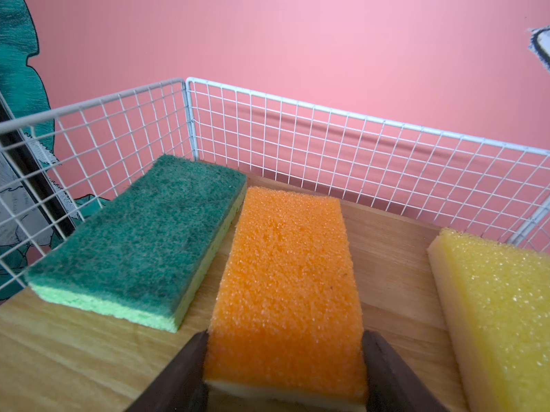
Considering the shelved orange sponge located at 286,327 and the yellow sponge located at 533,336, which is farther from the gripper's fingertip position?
The yellow sponge.
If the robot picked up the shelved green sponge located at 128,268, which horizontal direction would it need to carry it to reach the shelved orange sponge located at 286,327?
Right.
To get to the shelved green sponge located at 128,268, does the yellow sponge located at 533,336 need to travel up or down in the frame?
Up.
